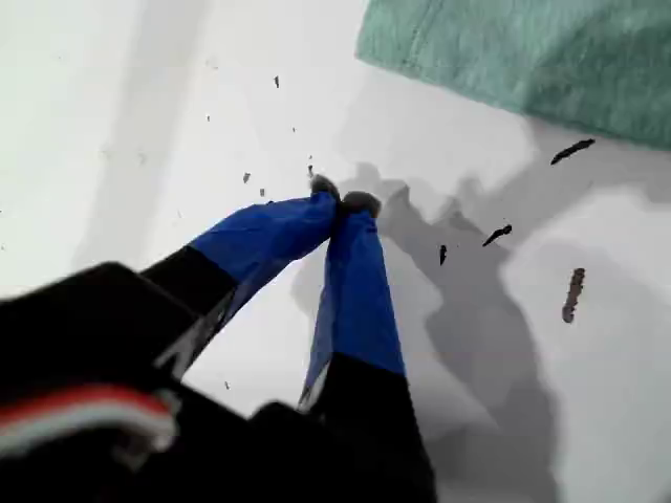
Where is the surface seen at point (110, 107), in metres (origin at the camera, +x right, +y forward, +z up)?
(-0.089, 0.207, 0.058)

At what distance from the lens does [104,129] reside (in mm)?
211

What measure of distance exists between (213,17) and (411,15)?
0.072 m

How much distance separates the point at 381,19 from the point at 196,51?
0.070 meters

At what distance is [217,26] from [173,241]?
3.30 inches

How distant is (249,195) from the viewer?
194 millimetres

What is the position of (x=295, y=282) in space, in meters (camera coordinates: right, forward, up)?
(-0.015, 0.201, -0.012)

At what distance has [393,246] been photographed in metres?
0.183

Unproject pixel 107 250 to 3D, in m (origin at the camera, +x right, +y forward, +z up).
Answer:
(-0.097, 0.223, 0.000)

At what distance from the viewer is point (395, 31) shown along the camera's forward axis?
0.164 meters

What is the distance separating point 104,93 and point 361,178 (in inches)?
4.37

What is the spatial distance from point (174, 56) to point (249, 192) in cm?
5.8

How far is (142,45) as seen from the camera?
197mm

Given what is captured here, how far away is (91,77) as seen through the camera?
0.680 feet

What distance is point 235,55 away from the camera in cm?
18.5

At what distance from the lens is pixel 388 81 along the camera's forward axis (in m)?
0.170

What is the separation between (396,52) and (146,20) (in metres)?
0.097

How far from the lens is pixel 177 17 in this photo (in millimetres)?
190
